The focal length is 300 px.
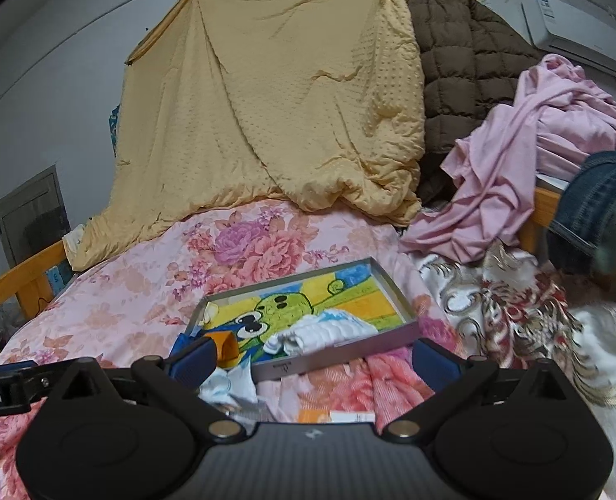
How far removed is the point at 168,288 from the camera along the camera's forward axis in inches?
25.00

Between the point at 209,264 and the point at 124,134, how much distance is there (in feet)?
2.73

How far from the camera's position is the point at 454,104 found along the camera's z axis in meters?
0.59

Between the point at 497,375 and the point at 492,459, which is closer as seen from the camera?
the point at 492,459

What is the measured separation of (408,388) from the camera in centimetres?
30.7

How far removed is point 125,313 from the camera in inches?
21.43

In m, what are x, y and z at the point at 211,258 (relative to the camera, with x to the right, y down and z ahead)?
(-0.233, 0.019, 0.712)

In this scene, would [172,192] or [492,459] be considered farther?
[172,192]

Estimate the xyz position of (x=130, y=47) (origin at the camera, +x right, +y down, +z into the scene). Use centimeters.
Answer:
(-85.0, -98.0, 103.4)

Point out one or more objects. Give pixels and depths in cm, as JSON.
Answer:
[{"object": "tray", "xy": [334, 354], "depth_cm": 36.7}, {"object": "pink ribbed cloth", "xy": [377, 388], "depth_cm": 30.9}, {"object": "white folded cloth", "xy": [332, 330], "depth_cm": 36.6}]

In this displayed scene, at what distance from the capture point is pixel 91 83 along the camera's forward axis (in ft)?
3.57

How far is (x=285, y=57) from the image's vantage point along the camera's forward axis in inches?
36.88

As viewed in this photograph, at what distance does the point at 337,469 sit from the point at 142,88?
1.44m

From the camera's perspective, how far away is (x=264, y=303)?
582mm

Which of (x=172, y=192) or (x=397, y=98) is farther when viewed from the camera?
(x=172, y=192)

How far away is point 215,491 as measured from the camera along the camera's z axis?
36 mm

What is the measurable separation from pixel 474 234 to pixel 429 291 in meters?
0.13

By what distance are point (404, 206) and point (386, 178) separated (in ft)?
0.30
